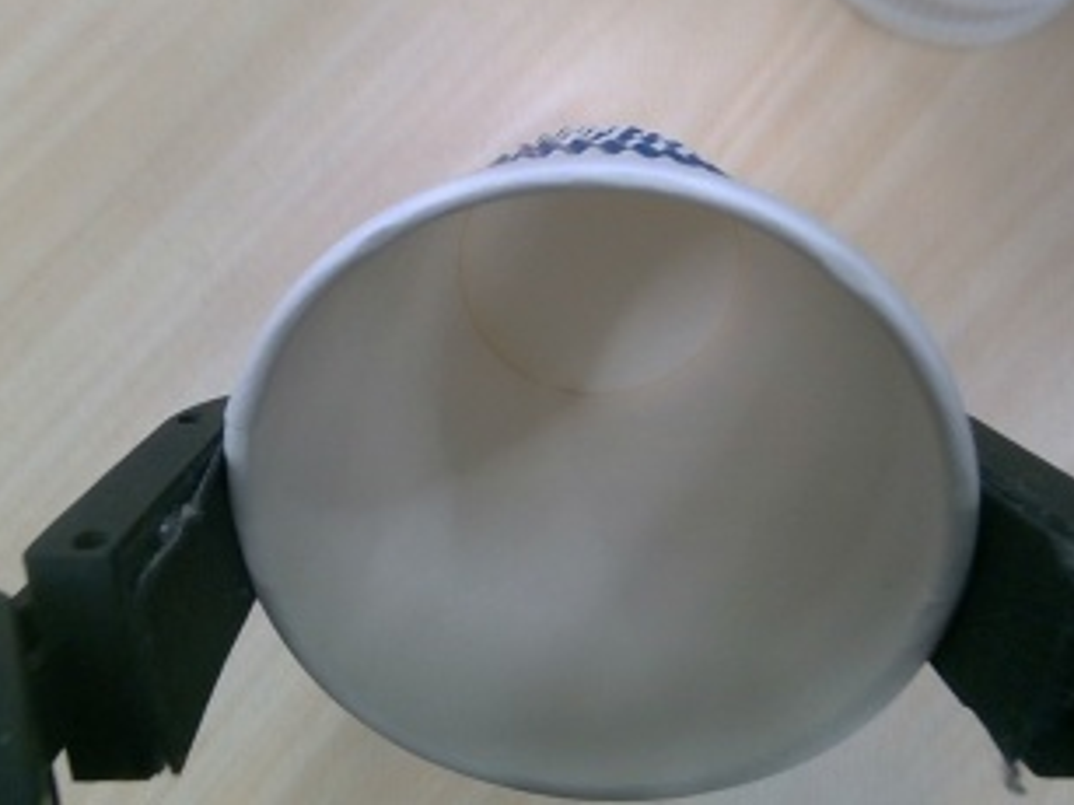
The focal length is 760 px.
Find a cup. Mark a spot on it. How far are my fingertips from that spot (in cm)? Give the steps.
Where the fingertips would meet: at (555, 428), depth ≈ 11.2 cm
Cup: at (596, 435), depth ≈ 13.8 cm
Forward = object depth - fingertip depth = 13.8 - 11.2 = 2.6 cm
Right of the fingertips ≈ 1.0 cm
Down from the fingertips ≈ 0.3 cm
Distance = √(forward² + right² + down²) = √(2.6² + 1.0² + 0.3²) = 2.8 cm
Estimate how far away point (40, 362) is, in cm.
18.6
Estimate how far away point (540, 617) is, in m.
0.101
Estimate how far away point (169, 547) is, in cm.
7.0
